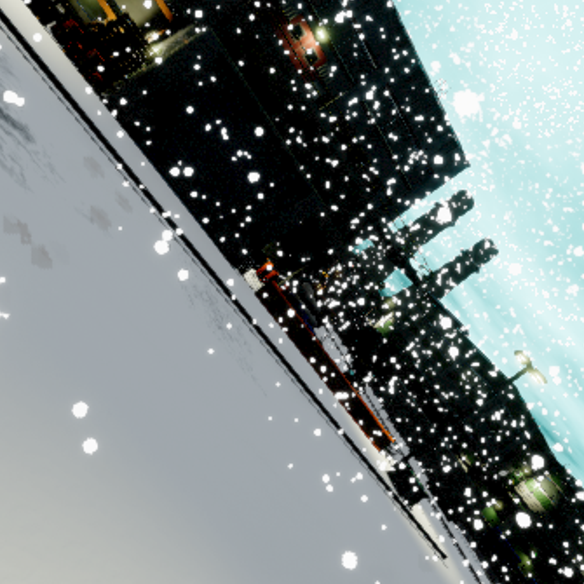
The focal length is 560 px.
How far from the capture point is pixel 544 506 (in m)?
78.3

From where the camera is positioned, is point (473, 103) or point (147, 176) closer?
point (473, 103)

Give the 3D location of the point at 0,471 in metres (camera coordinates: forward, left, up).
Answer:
(5.21, 2.50, -1.47)

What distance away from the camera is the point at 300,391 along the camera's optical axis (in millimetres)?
22892

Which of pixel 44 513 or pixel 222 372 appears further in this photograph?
pixel 222 372

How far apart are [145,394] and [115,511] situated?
264 centimetres

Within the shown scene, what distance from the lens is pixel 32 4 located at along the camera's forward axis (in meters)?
18.0

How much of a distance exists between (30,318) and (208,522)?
375 cm

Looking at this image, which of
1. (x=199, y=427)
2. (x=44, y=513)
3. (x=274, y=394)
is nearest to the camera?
(x=44, y=513)

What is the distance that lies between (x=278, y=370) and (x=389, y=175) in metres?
17.6

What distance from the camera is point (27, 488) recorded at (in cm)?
542

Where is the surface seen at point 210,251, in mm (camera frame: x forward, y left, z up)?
(21565, 3135, 1693)

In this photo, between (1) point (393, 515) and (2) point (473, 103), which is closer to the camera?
(2) point (473, 103)

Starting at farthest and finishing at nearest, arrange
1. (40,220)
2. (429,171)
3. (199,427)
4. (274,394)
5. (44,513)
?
(429,171)
(274,394)
(199,427)
(40,220)
(44,513)

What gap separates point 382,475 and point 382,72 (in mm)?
21092

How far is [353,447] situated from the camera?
25.7m

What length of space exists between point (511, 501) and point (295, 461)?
2865 inches

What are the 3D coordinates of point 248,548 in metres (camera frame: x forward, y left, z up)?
(9.23, 0.64, -3.71)

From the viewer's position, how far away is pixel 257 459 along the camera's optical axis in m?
12.3

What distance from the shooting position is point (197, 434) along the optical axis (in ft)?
33.0

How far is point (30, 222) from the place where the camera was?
873 centimetres

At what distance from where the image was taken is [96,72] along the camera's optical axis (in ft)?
66.1

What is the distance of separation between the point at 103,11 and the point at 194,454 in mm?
24022
